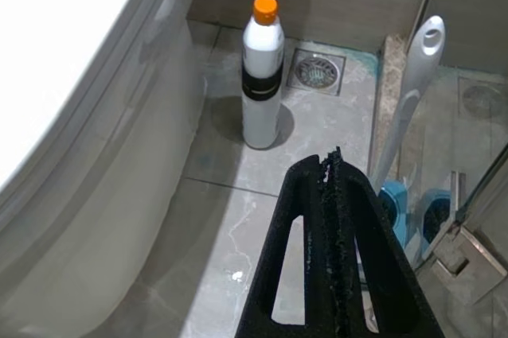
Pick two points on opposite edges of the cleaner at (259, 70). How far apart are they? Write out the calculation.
True size ≈ 5.8 cm
Opposite edges: (242, 70), (282, 72)
Apparent size = √((282 - 242)² + (72 - 70)²) = 40 px
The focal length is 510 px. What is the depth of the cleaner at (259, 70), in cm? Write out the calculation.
Depth = focal length × true size / apparent size = 510 × 5.8 / 40 = 74.0 cm
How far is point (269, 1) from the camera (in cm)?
66.1
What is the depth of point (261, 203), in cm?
81.7
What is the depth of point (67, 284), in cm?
63.3
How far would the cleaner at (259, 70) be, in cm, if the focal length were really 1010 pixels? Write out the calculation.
Depth = focal length × true size / apparent size = 1010 × 5.8 / 40 = 146.4 cm
